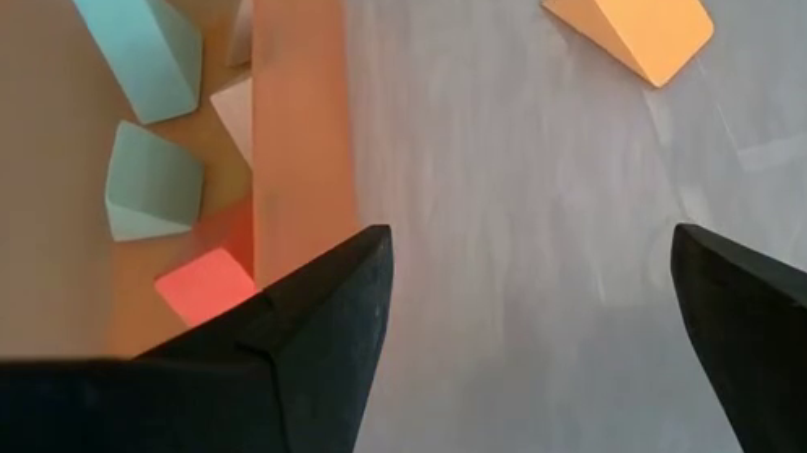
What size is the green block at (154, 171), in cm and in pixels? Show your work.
Actual span ≈ 3.9 cm
Opposite edges: (154, 133), (154, 236)
Span in the image = 236 - 133 = 103 px
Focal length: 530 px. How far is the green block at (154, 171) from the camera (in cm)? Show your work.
Depth = focal length · actual span / span in the image = 530 · 3.9 / 103 = 20.1 cm
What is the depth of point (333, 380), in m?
0.08
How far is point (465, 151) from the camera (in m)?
0.19
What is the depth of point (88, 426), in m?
0.04
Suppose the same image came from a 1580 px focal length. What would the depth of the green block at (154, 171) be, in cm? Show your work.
Depth = focal length · actual span / span in the image = 1580 · 3.9 / 103 = 59.8 cm
